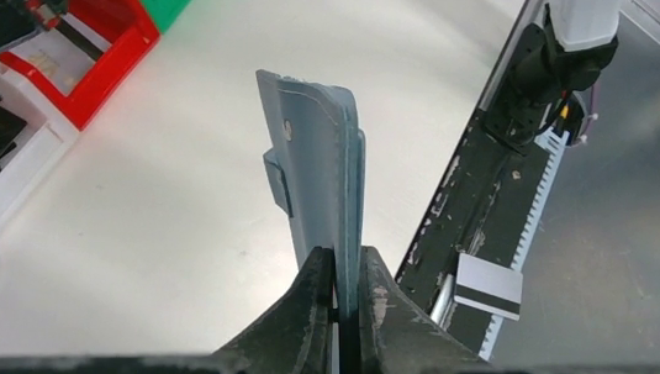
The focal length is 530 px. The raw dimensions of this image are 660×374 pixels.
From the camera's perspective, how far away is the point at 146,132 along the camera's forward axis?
0.501 m

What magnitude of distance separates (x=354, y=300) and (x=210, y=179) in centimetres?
42.0

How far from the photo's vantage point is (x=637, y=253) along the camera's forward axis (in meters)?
0.667

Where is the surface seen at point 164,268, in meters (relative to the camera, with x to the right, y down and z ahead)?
(-0.144, 0.071, 0.471)

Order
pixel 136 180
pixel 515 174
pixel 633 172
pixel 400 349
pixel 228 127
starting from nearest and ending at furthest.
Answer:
pixel 400 349, pixel 136 180, pixel 228 127, pixel 515 174, pixel 633 172

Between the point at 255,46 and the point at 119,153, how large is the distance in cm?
18.2

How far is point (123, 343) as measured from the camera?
1.453 feet

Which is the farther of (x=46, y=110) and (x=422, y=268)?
(x=422, y=268)

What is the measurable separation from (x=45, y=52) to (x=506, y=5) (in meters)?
0.567

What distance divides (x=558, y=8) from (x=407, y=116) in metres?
0.191

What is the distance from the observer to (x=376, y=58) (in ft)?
2.030

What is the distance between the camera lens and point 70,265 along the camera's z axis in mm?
447

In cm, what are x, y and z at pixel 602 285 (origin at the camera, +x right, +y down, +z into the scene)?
(33.2, 12.0, 63.1)

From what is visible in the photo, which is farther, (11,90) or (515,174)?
(515,174)

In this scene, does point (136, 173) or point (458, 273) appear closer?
point (136, 173)

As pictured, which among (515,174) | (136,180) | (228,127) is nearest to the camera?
(136,180)

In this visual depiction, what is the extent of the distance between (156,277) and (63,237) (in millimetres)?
81

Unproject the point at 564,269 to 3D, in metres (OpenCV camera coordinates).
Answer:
(0.278, 0.098, 0.618)

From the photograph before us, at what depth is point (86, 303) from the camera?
1.453ft

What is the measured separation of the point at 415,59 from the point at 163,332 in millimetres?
410

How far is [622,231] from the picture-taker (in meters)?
0.670

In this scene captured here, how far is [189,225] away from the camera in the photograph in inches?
19.27

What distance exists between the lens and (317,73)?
0.584 m
